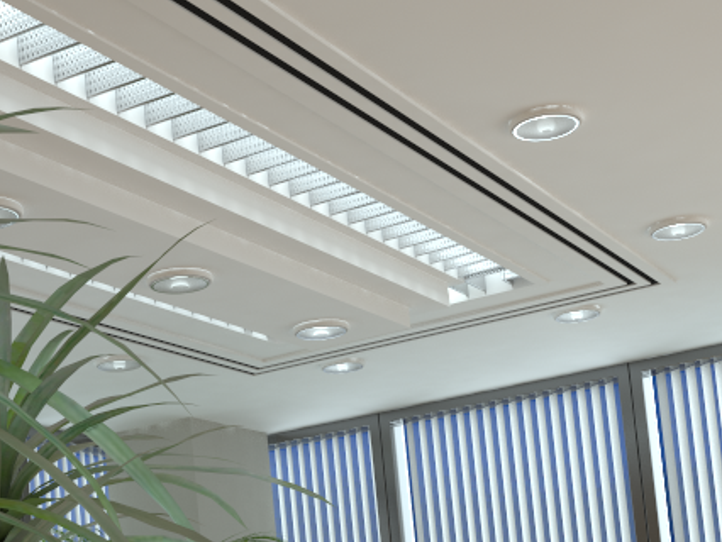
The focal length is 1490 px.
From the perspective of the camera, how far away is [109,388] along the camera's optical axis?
24.4ft

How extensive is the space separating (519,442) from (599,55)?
14.3ft

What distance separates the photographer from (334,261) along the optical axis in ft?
17.8

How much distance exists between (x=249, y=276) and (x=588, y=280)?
1.77m

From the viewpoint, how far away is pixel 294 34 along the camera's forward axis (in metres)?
3.89

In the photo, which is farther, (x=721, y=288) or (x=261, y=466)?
(x=261, y=466)

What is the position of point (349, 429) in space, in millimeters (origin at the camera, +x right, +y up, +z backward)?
(-64, -918, -8757)

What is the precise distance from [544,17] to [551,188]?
1314 millimetres

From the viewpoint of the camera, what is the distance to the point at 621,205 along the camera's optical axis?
547 cm

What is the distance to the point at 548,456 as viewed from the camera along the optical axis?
821 centimetres

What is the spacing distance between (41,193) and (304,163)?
96 centimetres

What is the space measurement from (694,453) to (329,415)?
6.85 feet

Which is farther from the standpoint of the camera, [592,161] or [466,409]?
[466,409]

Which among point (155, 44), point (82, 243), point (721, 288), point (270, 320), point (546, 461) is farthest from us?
point (546, 461)

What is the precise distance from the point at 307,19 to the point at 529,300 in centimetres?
294

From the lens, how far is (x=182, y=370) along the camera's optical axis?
7211mm

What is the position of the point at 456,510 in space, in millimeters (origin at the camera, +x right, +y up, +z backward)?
(546, -1347, -8422)

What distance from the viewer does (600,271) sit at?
20.4ft

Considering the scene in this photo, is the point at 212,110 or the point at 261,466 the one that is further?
the point at 261,466

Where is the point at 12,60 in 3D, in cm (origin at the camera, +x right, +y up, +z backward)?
(-87, 52, -394)

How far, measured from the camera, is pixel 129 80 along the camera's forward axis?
4118 mm

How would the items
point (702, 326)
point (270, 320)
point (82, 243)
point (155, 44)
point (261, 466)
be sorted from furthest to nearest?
point (261, 466), point (702, 326), point (270, 320), point (82, 243), point (155, 44)

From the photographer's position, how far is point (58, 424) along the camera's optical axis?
1399 millimetres
